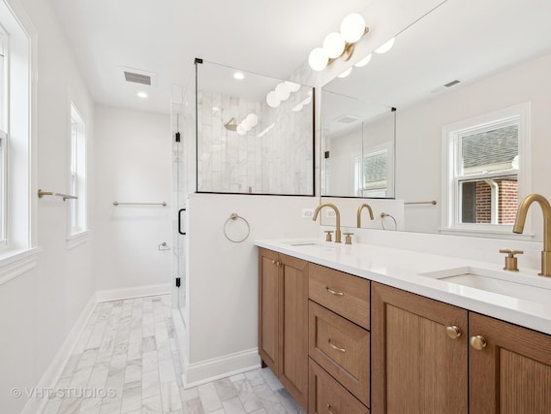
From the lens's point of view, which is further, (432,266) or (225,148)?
(225,148)

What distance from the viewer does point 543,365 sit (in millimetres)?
551

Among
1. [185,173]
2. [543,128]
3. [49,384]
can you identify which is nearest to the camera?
[543,128]

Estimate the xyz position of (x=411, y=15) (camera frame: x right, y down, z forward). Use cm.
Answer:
(78, -109, 158)

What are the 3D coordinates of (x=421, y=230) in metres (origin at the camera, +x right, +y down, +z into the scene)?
(0.78, 0.12, 1.46)

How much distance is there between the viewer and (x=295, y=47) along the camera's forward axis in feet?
7.67

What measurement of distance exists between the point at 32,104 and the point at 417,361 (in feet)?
7.24

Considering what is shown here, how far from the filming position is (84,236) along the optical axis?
3.00 meters

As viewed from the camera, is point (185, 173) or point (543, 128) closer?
point (543, 128)

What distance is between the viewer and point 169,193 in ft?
13.1

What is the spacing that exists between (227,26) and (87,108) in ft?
6.81

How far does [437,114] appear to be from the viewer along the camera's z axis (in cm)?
140

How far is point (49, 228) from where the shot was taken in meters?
1.97

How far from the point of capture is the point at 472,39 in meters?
1.25

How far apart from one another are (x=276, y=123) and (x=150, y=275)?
272 cm

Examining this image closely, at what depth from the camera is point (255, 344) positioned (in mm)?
2020

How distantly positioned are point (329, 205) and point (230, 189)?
0.89 metres

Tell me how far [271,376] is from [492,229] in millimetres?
1583

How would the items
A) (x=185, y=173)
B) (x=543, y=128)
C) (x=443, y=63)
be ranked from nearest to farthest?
(x=543, y=128)
(x=443, y=63)
(x=185, y=173)

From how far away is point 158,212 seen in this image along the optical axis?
3.96m

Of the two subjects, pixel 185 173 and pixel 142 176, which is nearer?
pixel 185 173

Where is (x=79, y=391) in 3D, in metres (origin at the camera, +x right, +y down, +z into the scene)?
(-1.21, 1.14, 1.80)

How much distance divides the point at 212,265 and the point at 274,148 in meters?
1.24
